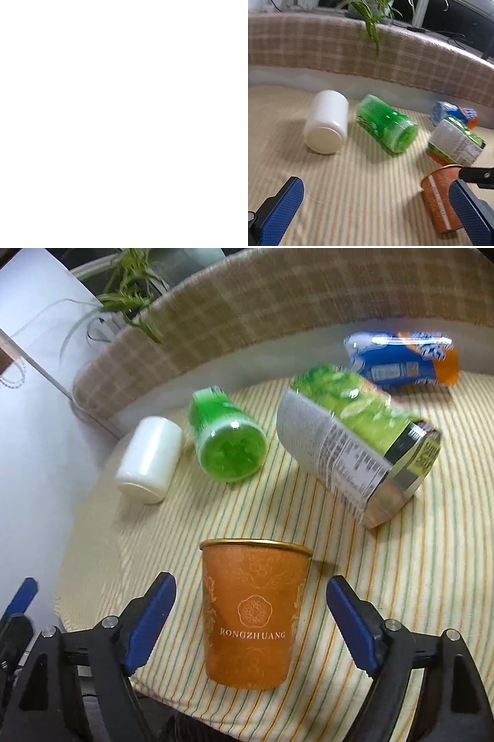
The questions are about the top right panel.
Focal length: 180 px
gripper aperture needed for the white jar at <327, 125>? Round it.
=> roughly 6 cm
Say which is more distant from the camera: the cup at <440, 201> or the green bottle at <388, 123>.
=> the green bottle
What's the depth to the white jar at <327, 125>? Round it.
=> roughly 26 cm
